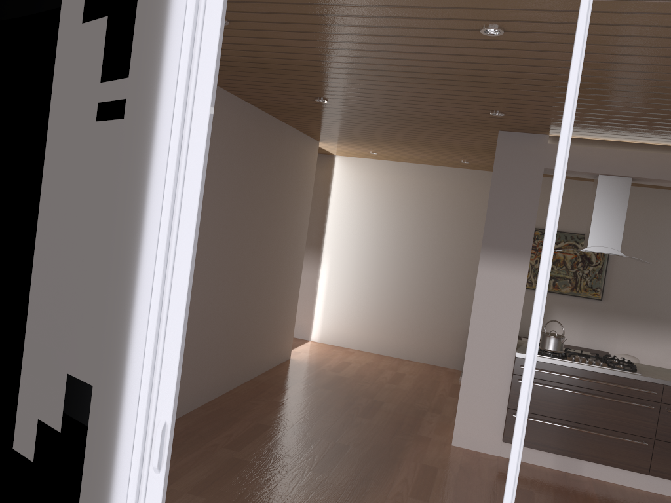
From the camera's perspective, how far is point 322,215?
8.36 metres

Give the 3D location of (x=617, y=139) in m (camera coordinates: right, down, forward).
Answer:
(2.21, -0.88, 4.56)

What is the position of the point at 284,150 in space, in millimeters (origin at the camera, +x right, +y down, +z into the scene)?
(-532, -1054, 6090)

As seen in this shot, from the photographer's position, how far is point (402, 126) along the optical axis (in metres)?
5.24

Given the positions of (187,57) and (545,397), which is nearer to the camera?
(187,57)

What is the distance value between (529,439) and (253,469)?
2265mm

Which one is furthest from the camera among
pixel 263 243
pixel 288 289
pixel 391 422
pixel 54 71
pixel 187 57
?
pixel 288 289

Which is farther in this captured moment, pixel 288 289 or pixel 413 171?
pixel 413 171

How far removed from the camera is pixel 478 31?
2605 mm

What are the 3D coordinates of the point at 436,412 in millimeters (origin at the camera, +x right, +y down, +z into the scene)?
(1021, 1622, 5859)

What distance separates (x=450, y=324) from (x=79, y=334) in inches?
255

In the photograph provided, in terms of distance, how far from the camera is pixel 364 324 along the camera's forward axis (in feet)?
27.0

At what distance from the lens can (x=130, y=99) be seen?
6.05 feet

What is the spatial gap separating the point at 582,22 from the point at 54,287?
5.85 ft

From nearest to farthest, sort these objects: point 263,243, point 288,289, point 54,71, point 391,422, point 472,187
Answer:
1. point 54,71
2. point 391,422
3. point 263,243
4. point 288,289
5. point 472,187

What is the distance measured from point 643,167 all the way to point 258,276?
141 inches

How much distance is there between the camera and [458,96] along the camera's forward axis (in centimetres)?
386

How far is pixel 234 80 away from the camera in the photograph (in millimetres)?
4317

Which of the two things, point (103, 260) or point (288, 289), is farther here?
point (288, 289)

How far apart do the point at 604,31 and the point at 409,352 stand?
608 cm

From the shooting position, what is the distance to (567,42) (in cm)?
260

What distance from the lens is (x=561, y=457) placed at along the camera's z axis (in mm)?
4737

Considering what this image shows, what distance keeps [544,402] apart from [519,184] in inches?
70.4
